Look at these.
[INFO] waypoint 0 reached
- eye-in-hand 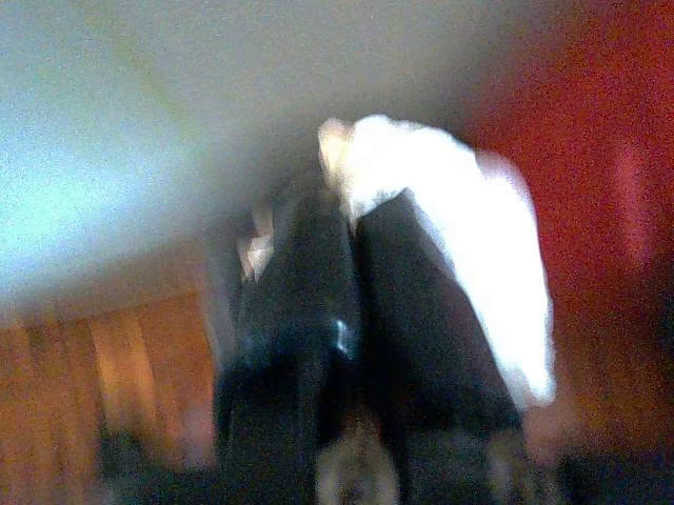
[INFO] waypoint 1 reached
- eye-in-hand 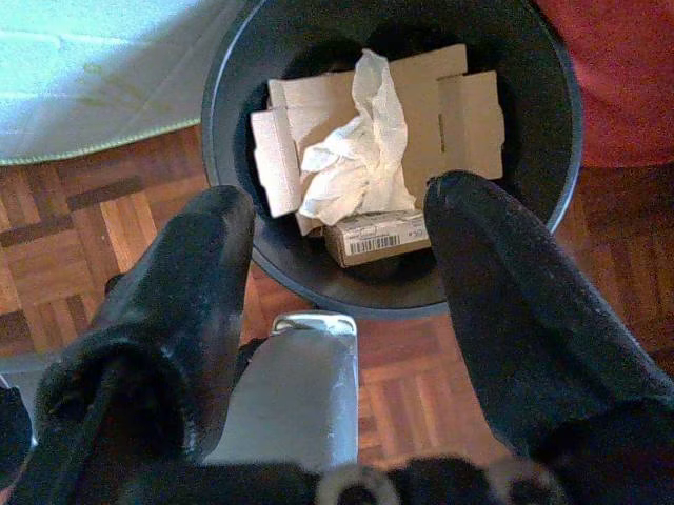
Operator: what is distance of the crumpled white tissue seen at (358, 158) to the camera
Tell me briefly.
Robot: Roughly 0.501 meters.
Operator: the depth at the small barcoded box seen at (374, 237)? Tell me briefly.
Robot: Maybe 0.484 meters.
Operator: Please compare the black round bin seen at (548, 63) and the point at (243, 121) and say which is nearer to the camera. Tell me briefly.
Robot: The black round bin seen at (548, 63) is closer.
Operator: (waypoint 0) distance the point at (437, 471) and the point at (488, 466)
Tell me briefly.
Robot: Around 0.008 meters, point to point.
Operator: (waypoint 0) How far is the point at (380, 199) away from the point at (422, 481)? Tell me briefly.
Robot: roughly 0.045 meters
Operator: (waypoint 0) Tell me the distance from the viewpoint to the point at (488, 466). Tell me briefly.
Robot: I'd say 0.058 meters.
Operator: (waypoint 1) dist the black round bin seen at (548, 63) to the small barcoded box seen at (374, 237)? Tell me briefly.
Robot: It's about 0.238 meters.
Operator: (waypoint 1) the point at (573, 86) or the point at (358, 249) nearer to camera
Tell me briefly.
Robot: The closer one is the point at (573, 86).
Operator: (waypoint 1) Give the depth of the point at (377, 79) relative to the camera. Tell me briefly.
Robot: About 0.484 meters.
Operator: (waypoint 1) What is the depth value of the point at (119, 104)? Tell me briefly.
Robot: 0.496 meters from the camera.
